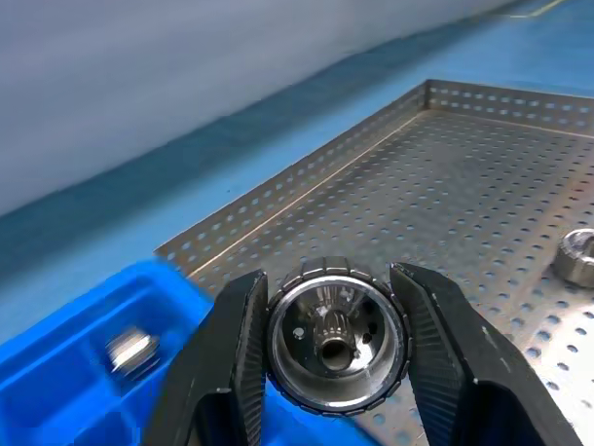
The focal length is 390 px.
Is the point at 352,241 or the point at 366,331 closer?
the point at 366,331

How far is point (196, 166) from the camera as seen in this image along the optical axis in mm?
520

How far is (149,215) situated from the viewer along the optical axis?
43.9 cm

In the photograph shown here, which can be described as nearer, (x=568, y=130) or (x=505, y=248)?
(x=505, y=248)

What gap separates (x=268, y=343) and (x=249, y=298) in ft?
0.043

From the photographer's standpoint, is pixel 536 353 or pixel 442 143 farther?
pixel 442 143

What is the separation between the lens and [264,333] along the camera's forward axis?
0.086 m

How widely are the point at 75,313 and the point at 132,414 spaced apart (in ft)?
0.218

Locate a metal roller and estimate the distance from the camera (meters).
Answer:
[336,332], 0.083 meters

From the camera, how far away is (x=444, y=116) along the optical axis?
0.519 metres

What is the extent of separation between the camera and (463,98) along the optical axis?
20.31 inches

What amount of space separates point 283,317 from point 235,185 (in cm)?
39.5

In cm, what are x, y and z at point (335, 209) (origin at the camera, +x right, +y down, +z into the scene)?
(3.9, -1.3, 39.0)

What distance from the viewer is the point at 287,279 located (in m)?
0.090

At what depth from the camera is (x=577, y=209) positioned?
0.327 metres

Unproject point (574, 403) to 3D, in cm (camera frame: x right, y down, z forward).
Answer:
(15.0, 9.8, 20.5)

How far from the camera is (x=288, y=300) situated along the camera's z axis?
0.086 meters

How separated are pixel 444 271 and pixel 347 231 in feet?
0.316
